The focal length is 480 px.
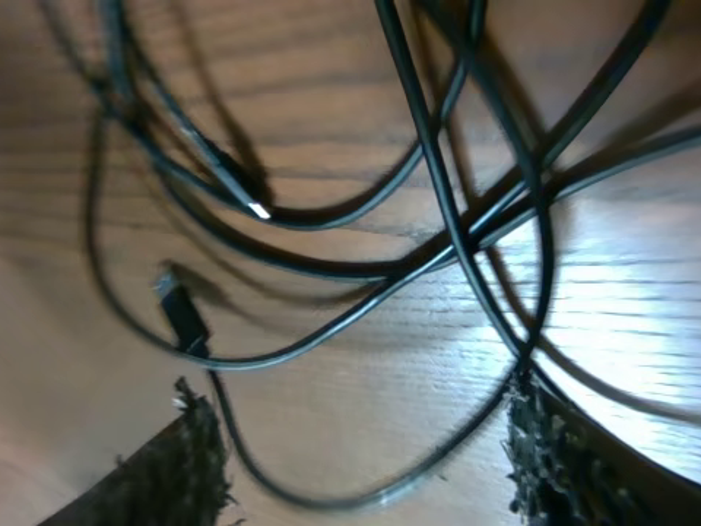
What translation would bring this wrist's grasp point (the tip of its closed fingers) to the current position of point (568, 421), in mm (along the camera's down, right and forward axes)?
(-9, 34, -20)

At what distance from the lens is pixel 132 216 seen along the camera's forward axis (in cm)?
21.2

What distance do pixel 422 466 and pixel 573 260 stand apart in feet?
0.38

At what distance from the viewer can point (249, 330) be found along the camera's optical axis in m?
0.21

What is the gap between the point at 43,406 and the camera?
0.37m

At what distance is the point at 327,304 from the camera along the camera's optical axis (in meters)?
0.18

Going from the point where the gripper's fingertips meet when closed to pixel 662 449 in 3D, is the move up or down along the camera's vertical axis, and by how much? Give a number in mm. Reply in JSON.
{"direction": "down", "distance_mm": 24}

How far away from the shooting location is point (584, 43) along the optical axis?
108 millimetres

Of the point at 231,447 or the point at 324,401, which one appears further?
the point at 231,447

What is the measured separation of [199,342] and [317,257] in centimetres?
8.6

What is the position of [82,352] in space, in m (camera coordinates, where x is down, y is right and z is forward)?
(0.056, -0.168, 0.296)

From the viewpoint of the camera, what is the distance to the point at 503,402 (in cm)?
16.7

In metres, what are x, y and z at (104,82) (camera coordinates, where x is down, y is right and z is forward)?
(-0.070, -0.095, 0.182)

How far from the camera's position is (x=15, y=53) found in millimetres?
196

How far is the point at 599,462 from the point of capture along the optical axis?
64mm

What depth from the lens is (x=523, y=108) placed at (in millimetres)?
121

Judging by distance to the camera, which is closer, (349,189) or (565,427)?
(565,427)

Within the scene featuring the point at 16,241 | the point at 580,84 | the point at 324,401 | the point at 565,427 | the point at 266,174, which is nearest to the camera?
the point at 565,427

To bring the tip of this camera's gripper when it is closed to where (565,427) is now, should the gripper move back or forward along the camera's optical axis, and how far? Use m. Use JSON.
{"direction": "back", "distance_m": 0.020}

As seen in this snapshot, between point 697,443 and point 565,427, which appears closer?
point 565,427

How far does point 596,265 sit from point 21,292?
12.65 inches

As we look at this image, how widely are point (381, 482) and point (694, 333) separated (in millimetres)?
149

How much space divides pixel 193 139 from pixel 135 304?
0.11 meters

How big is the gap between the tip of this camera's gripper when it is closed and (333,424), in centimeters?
12.8

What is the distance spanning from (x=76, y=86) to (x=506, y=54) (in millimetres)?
166

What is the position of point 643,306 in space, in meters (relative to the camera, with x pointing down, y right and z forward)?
(0.012, 0.081, 0.130)

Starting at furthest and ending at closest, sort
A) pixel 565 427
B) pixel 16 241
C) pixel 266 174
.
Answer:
pixel 16 241, pixel 266 174, pixel 565 427
